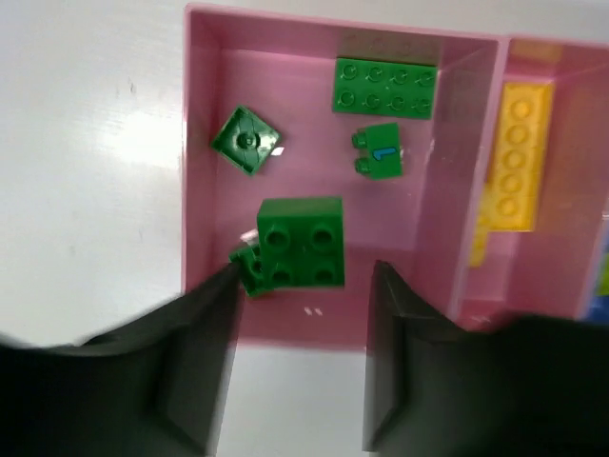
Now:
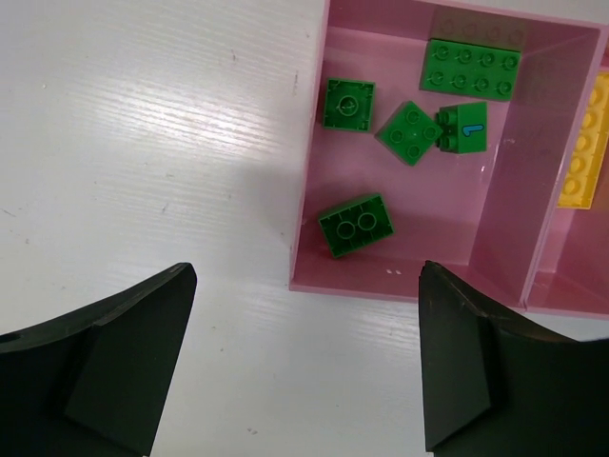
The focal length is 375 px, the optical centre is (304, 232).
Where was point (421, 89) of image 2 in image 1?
[333, 111]
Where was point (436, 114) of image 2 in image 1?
[351, 137]
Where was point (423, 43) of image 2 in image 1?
[332, 61]
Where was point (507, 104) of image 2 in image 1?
[430, 121]
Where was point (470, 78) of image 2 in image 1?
[383, 97]
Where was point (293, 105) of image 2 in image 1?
hidden
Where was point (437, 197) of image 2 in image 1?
[364, 225]
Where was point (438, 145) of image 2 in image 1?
[357, 170]
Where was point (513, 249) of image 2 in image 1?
[438, 283]
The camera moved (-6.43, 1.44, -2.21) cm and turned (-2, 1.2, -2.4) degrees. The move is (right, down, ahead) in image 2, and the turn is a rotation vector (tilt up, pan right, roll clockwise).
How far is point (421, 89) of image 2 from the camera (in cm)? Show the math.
In image 1: (333, 111)
Lens distortion: small
Without the rotation = (333, 111) rotated by (2, -1.2, 2.4) degrees = (331, 98)
Shift in x = 331 − 421 = -90 px
Pixels from centre = 331 − 304 = 27 px
Depth = (focal length × move right − pixels from centre × move ahead) / shift = (375 × (-6.43) − 27 × (-2.21)) / (-90) = (-2411.25 − (-59.67)) / (-90) = -2351.58 / (-90) = 26.1 cm
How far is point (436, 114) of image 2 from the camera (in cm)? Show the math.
In image 1: (351, 137)
Lens distortion: small
Without the rotation = (351, 137) rotated by (2, -1.2, 2.4) degrees = (348, 125)
Shift in x = 348 − 436 = -88 px
Pixels from centre = 348 − 304 = 44 px
Depth = (focal length × move right − pixels from centre × move ahead) / shift = (375 × (-6.43) − 44 × (-2.21)) / (-88) = (-2411.25 − (-97.24)) / (-88) = -2314.01 / (-88) = 26.3 cm
